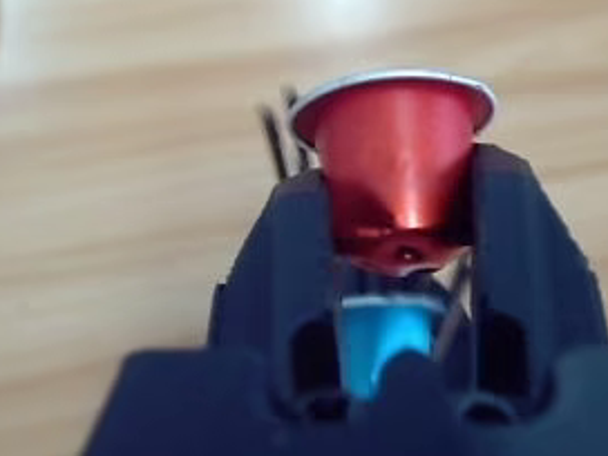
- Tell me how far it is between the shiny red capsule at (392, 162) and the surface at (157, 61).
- approximately 0.336 m
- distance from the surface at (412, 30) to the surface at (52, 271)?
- approximately 0.248 m
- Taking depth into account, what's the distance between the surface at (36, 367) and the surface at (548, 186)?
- approximately 0.279 m
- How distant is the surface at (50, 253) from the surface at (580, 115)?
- approximately 0.305 m
